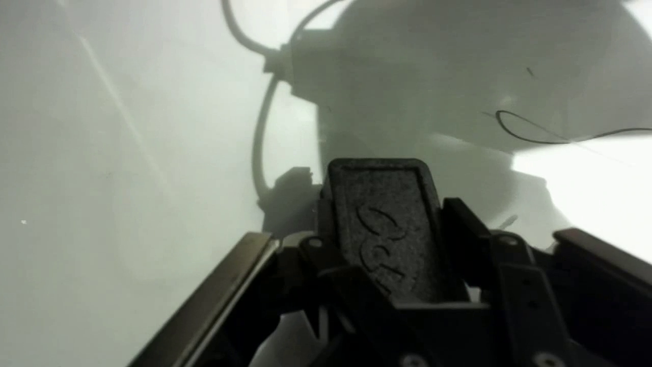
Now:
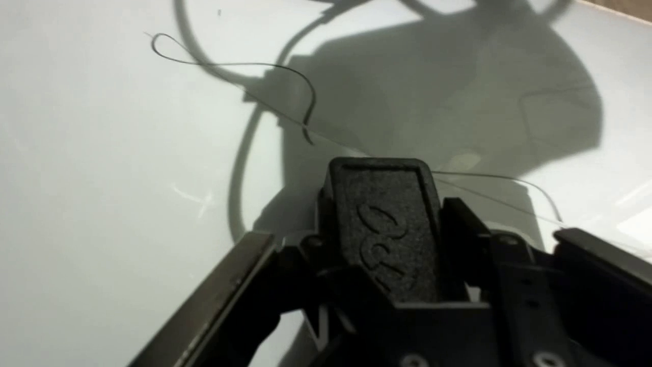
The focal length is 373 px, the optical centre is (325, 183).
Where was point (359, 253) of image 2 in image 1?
moved
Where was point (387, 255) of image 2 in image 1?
moved
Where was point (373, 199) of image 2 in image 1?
moved
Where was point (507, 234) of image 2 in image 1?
on the gripper
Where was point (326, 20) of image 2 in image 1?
out of view
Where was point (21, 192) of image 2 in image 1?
hidden
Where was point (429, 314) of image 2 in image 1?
on the gripper
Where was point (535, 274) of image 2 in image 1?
on the gripper
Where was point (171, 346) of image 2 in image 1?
on the gripper
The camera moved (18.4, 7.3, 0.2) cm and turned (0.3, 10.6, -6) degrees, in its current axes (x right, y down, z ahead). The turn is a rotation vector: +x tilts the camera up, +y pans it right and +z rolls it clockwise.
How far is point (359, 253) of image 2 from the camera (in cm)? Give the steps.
In image 1: it moved, so can't triangulate
Estimated depth ~ 14.7 cm
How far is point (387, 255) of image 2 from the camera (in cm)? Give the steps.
In image 1: it moved, so can't triangulate
Estimated depth ~ 14.7 cm
